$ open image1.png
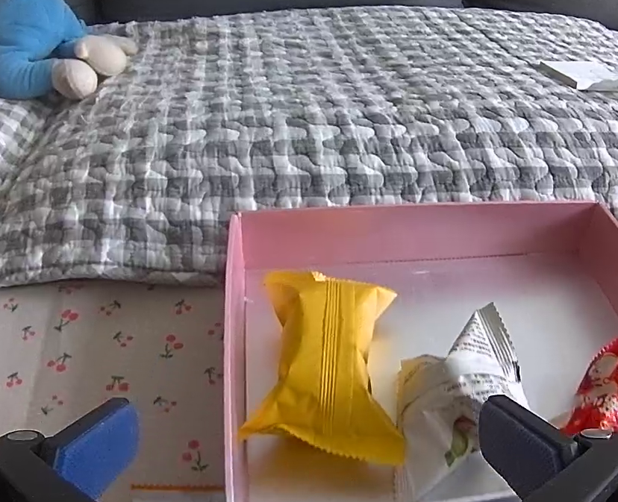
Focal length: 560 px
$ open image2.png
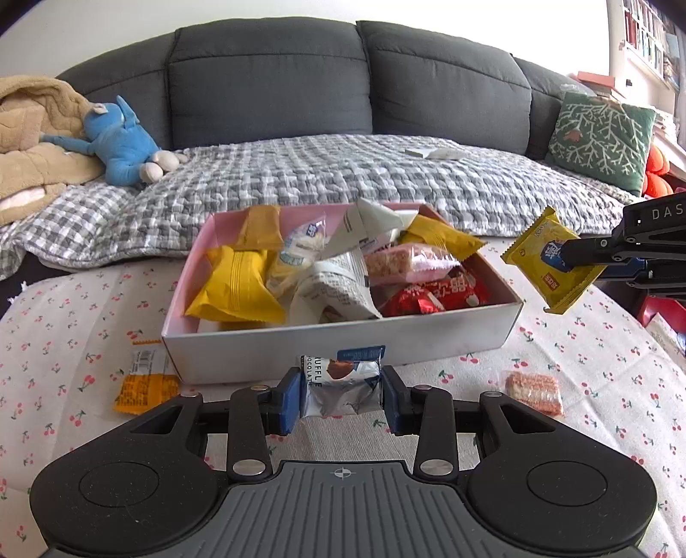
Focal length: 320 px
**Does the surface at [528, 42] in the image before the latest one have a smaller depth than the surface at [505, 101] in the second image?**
Yes.

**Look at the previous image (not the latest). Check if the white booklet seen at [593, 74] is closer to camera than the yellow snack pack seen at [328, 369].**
No.

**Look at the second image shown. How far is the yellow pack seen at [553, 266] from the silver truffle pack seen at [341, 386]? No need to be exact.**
Approx. 16 centimeters.

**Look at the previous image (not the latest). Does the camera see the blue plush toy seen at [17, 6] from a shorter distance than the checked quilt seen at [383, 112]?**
No.

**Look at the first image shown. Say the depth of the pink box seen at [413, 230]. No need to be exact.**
Approx. 35 centimeters.

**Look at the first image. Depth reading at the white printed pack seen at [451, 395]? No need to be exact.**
Approx. 22 centimeters.

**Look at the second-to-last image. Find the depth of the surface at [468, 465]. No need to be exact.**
Approx. 22 centimeters.

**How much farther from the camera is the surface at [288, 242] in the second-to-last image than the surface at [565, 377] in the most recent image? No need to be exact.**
14 centimeters.

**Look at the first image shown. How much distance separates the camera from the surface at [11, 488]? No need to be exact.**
Approx. 8 centimeters.

